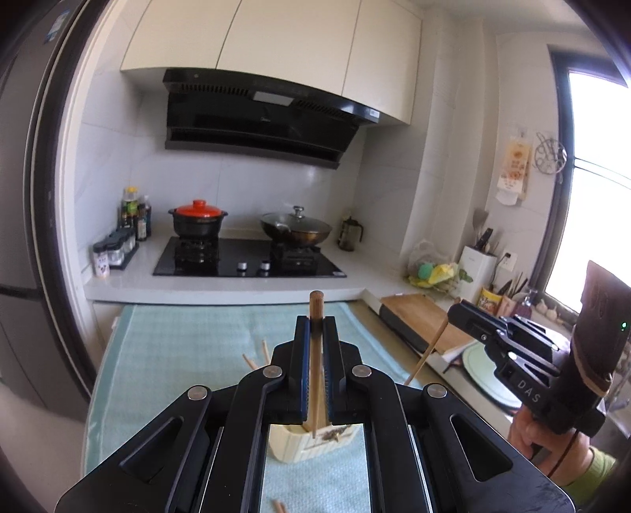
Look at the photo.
### Compare the pale green mat at 189,347 with the spot at 348,205: which one is closer to the camera?
A. the pale green mat at 189,347 B. the spot at 348,205
A. the pale green mat at 189,347

### Estimate the distance from the camera to the spot at 379,219.
A. 1197 millimetres B. 827 millimetres
A. 1197 millimetres

### Range to the spot at 120,230?
A. 757 millimetres B. 1456 millimetres
A. 757 millimetres

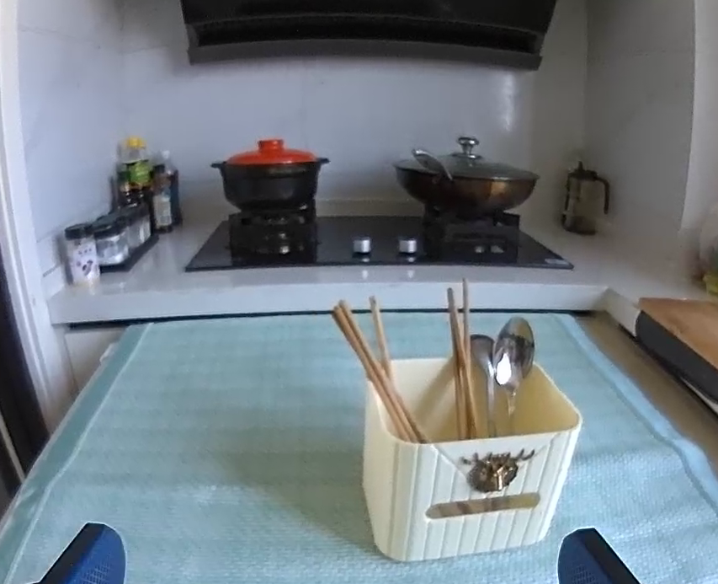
### Compare the cream ribbed utensil holder at 470,483 with the spot at 428,60: which one is closer to the camera?
A. the cream ribbed utensil holder at 470,483 B. the spot at 428,60
A. the cream ribbed utensil holder at 470,483

### Estimate the distance from the camera to the spot at 419,391.
A. 464 millimetres B. 656 millimetres
A. 464 millimetres

### Range to the spot at 582,2?
A. 2502 millimetres B. 5056 millimetres C. 1238 millimetres D. 613 millimetres
C. 1238 millimetres

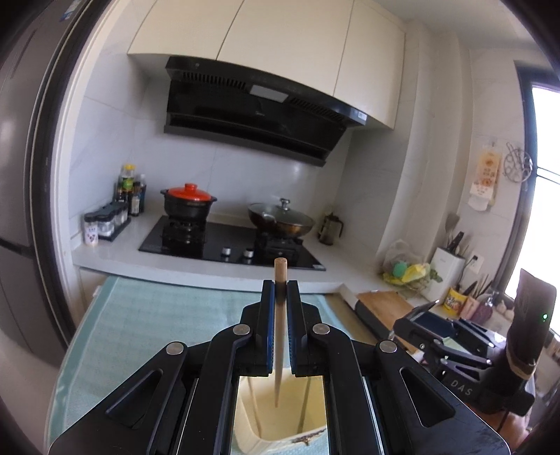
### Compare the spot at 123,133 with the spot at 231,224: which one is closer to the camera?
A. the spot at 231,224 B. the spot at 123,133
B. the spot at 123,133

### Estimate the distance from the camera to the spot at 446,155.
A. 762 millimetres B. 1549 millimetres
A. 762 millimetres

### Range to the spot at 189,237?
A. 825 millimetres B. 545 millimetres
A. 825 millimetres

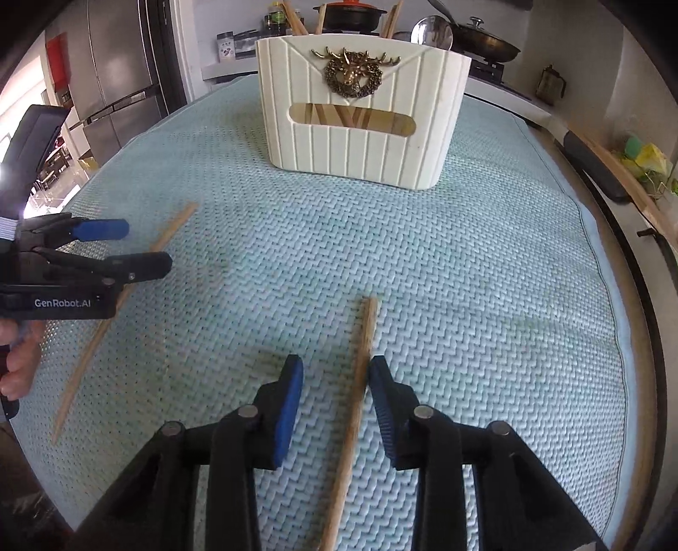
### Compare the cream ribbed utensil holder at 360,140 with the brass deer emblem at 351,71: which one is closer to the camera?
A. the brass deer emblem B. the cream ribbed utensil holder
A. the brass deer emblem

### Estimate the distance from the camera to the spot at 409,84.
A. 126 millimetres B. 214 millimetres C. 363 millimetres
A. 126 millimetres

### Range to the spot at 365,402?
A. 57 millimetres B. 244 millimetres C. 27 millimetres D. 118 millimetres
D. 118 millimetres

